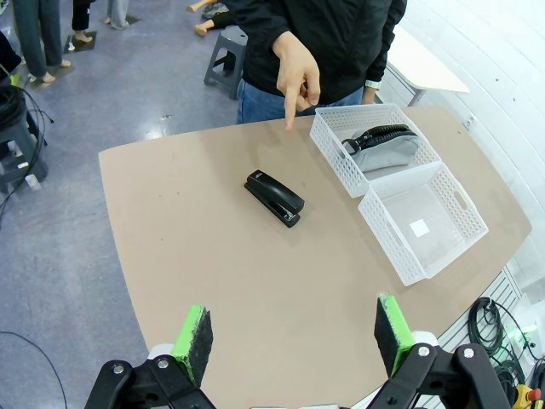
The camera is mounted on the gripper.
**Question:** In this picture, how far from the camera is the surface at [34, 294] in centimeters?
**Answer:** Its depth is about 110.0 cm.

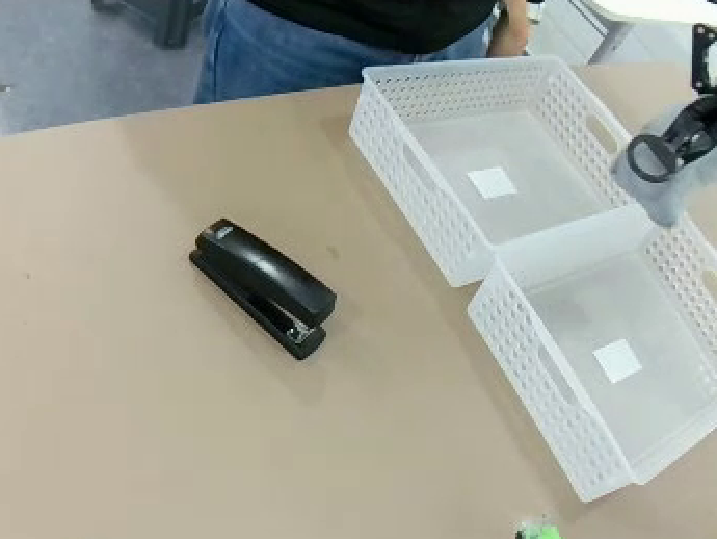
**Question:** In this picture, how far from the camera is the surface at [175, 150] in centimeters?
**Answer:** Its depth is about 63.1 cm.

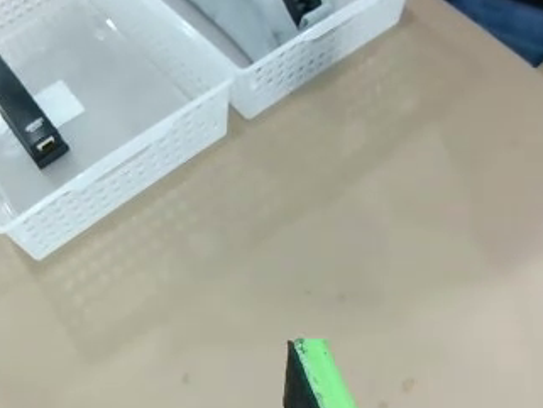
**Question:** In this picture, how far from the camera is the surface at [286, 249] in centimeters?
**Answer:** Its depth is about 45.2 cm.

